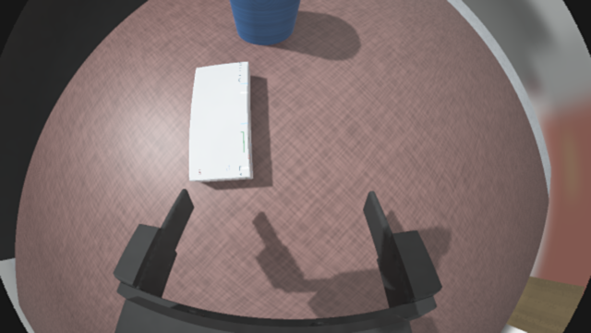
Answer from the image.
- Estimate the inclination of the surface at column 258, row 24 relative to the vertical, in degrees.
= 3
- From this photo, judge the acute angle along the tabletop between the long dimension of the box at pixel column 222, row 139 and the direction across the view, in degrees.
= 85
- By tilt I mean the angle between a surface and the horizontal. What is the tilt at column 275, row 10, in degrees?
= 87
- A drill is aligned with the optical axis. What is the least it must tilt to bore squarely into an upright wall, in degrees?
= 81
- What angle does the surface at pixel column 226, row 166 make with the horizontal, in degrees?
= 0
